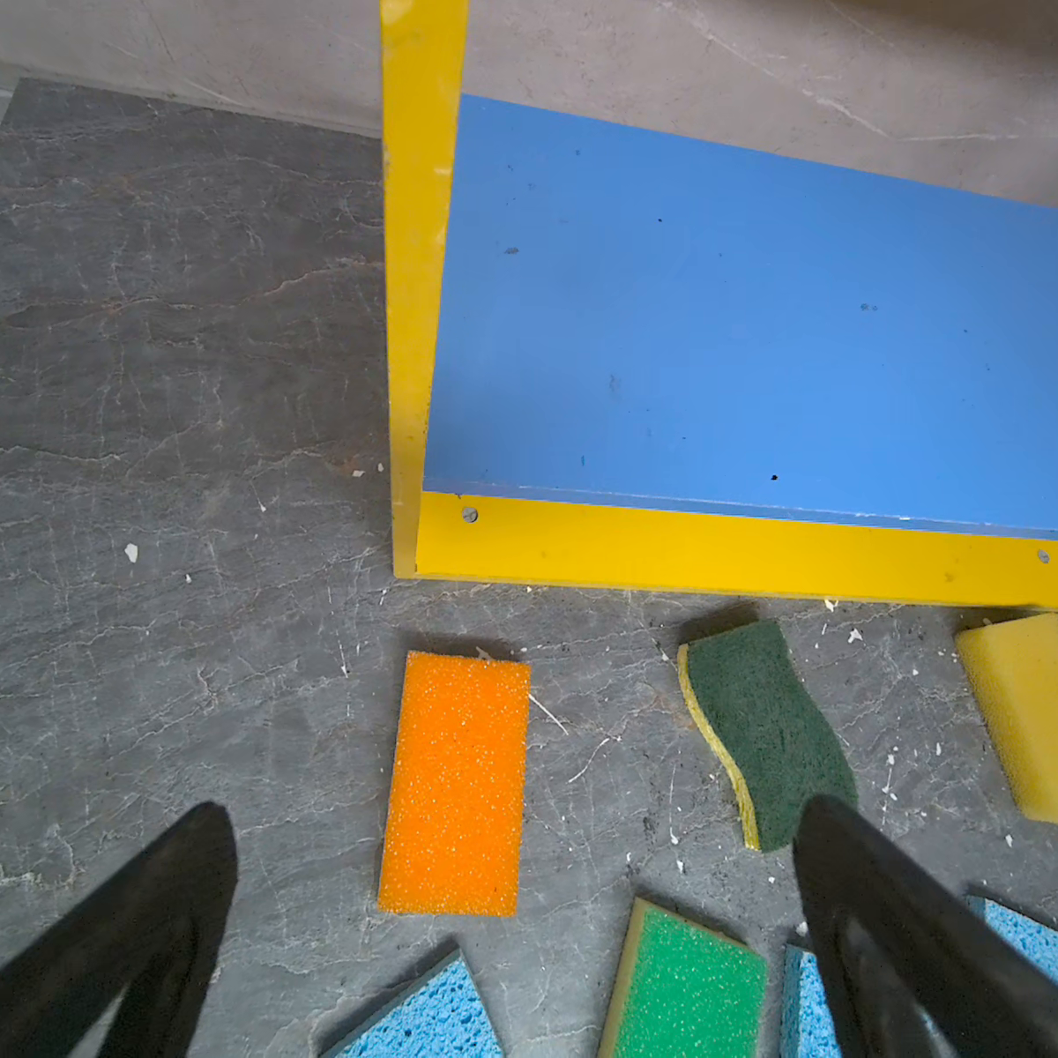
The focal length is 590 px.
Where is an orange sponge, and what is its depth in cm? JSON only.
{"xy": [458, 780], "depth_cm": 30.5}
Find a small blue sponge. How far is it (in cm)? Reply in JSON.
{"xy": [435, 1019], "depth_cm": 27.6}
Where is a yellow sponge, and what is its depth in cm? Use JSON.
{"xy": [1052, 733], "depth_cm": 37.0}
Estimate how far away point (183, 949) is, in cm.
8.4
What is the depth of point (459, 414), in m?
0.239
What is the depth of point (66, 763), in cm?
29.6
